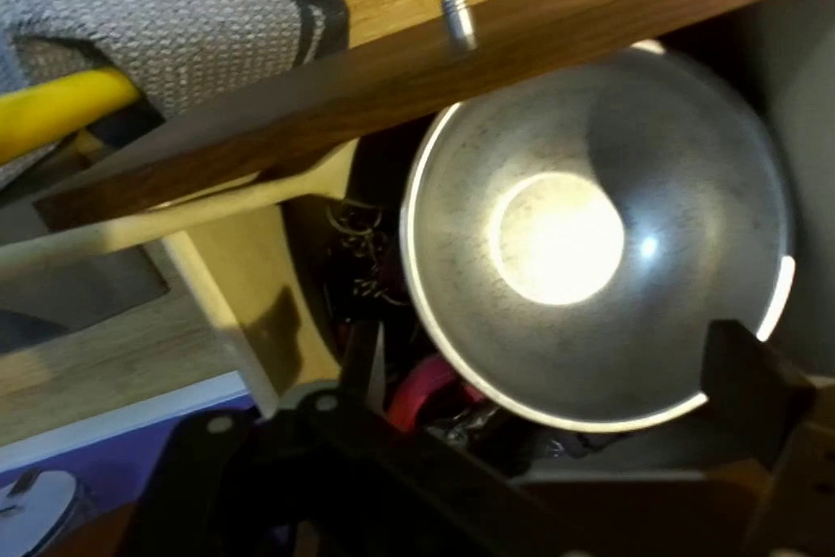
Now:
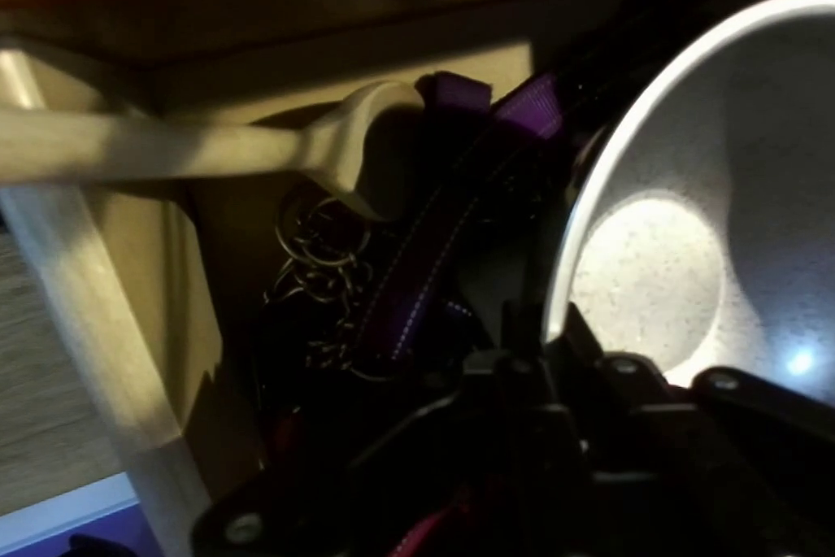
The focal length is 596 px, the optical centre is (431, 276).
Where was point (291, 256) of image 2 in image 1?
[339, 229]
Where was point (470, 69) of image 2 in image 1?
hidden
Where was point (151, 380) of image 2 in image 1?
[231, 316]
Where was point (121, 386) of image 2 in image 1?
[219, 319]
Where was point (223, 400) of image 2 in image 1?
[288, 318]
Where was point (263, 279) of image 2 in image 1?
[326, 240]
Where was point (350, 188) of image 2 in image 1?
[349, 199]
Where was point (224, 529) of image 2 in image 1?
on the gripper
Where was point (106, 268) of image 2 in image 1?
[207, 272]
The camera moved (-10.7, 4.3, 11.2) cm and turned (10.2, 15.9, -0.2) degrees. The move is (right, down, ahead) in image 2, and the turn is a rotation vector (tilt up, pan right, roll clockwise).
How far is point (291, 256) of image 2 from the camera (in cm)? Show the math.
Same point in image 1: (339, 229)
Lens distortion: small
With the camera's turn undone = (339, 229) rotated by (-10.2, -15.9, 0.2) degrees = (156, 336)
Parallax in x = 156 - 291 = -135 px
Pixels from centre = 156 - 431 = -275 px
Depth = (focal length * move right - pixels from centre * move ahead) / parallax = (596 * (-10.7) - (-275) * 11.2) / (-135) = (-6377.2 - (-3080)) / (-135) = -3297.2 / (-135) = 24.4 cm
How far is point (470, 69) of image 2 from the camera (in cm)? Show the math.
Same point in image 1: hidden, so can't triangulate
Depth by eye: about 27.6 cm
